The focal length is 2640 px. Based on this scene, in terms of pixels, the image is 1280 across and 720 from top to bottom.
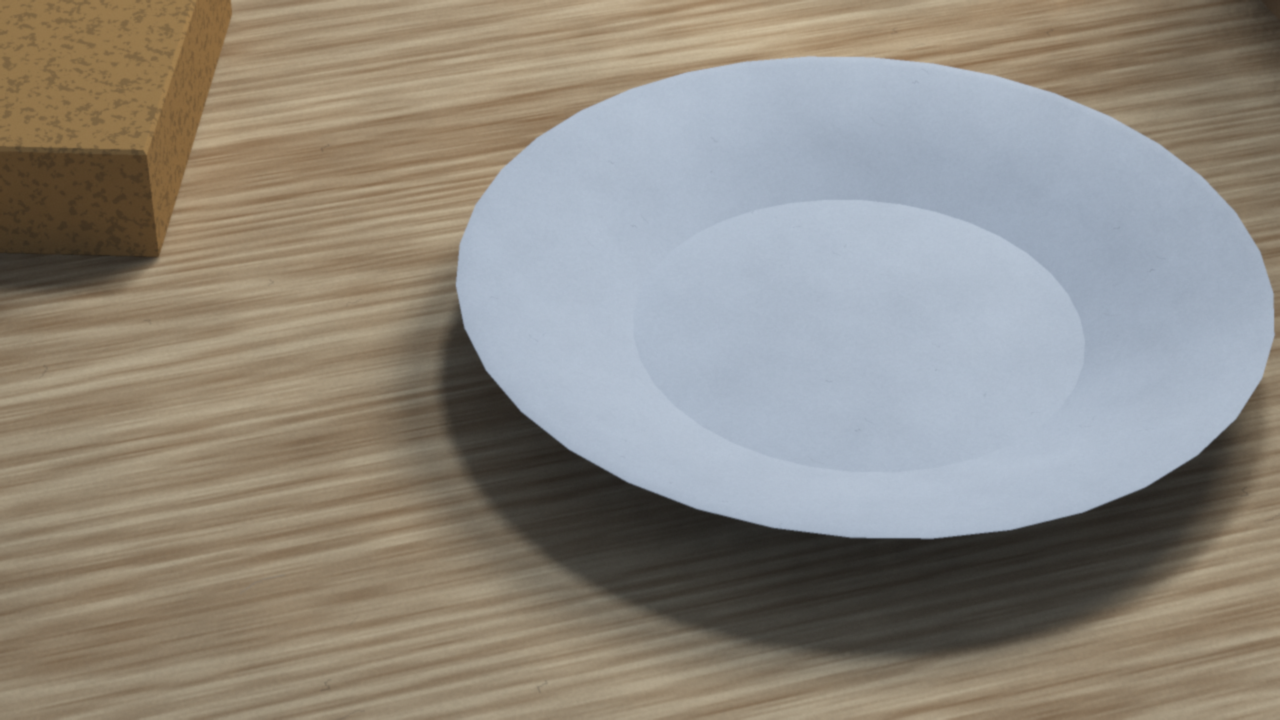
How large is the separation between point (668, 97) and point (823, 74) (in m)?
0.037

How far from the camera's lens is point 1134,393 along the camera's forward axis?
52.9 centimetres

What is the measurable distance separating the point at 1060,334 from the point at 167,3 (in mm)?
220

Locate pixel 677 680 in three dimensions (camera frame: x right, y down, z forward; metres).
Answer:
(0.007, 0.058, 0.479)

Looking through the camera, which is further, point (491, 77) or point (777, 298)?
point (491, 77)

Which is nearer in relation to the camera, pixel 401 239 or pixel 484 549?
pixel 484 549

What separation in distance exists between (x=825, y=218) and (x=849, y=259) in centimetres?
1.6

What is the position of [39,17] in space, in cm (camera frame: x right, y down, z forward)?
(-13.8, -7.9, 60.6)

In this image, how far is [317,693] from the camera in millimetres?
475

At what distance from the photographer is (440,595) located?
49.6 cm

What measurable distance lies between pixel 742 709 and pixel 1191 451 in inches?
4.00

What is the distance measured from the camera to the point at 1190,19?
26.25 inches

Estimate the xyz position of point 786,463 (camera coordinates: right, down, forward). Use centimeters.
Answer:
(2.9, 2.0, 52.0)

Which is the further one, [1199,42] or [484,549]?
[1199,42]

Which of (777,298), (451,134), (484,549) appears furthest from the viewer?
(451,134)

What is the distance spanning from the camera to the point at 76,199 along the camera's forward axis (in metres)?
0.571

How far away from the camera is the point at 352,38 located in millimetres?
655

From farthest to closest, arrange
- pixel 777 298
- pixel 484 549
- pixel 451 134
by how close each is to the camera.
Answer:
1. pixel 451 134
2. pixel 777 298
3. pixel 484 549

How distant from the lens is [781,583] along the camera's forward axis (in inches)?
19.66

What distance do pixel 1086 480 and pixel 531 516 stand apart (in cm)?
10.7

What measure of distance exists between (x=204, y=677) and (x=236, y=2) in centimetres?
24.2

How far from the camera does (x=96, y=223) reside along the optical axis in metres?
0.574

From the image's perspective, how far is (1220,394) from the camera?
1.697 feet
